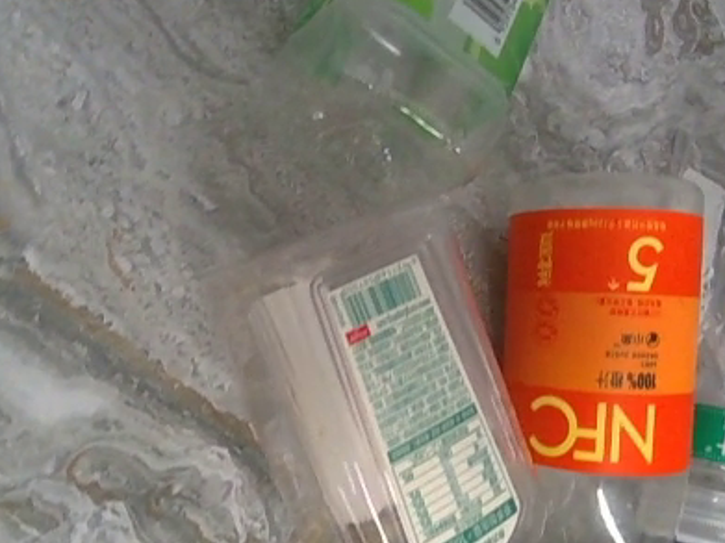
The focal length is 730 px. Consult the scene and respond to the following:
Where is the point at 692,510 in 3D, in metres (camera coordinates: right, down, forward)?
(0.111, 0.080, 0.238)

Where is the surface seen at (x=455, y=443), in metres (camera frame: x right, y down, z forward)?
(0.022, 0.041, 0.172)

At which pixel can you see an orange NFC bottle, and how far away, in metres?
(601, 345), 0.204 metres

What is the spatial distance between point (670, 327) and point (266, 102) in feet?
0.441

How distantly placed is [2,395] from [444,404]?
0.111 meters

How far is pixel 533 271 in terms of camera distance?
0.217 meters

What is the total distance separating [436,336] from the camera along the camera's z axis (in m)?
0.173

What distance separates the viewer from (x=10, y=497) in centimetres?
17.9

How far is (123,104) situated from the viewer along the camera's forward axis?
0.665 ft

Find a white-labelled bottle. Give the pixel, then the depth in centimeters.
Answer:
(401, 421), 16.6 centimeters

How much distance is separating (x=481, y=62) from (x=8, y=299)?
134 mm

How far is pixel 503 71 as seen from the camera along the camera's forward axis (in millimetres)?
192

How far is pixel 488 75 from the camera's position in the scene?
189mm

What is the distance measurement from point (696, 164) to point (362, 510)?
0.221 m

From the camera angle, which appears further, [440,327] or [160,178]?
[160,178]

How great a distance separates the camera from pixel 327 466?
169mm

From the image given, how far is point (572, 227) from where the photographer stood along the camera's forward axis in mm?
209

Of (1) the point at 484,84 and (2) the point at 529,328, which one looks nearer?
(1) the point at 484,84

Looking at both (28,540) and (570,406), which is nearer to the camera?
(28,540)
